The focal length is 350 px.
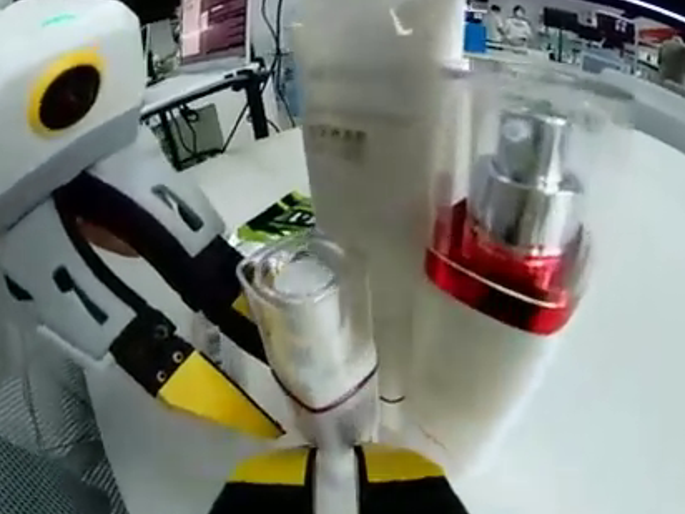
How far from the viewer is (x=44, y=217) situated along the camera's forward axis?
0.299ft

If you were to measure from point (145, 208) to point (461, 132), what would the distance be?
112mm

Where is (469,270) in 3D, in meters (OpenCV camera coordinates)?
(0.026, 0.002, 0.070)

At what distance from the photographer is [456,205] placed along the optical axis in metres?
0.082

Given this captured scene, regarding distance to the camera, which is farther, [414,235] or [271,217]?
[271,217]

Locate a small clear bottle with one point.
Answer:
(311, 326)

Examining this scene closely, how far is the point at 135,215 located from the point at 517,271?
0.421 feet

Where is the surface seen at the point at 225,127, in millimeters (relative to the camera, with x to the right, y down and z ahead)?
(-676, -768, 1872)

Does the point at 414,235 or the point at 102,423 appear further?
the point at 102,423

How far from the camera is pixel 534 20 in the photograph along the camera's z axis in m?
3.536

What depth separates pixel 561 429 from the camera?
14.7cm

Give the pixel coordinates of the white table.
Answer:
(677, 439)

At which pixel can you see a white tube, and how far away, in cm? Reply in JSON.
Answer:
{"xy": [384, 140], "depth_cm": 8.4}

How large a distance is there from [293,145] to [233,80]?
16.3 centimetres

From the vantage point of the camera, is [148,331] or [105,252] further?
[105,252]

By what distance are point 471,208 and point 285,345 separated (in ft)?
0.196

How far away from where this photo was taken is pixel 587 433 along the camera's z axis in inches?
5.54

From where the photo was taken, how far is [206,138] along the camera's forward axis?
1864 millimetres

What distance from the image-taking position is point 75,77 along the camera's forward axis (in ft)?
0.219

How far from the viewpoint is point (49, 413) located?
0.583 feet

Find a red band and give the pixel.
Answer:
(496, 283)
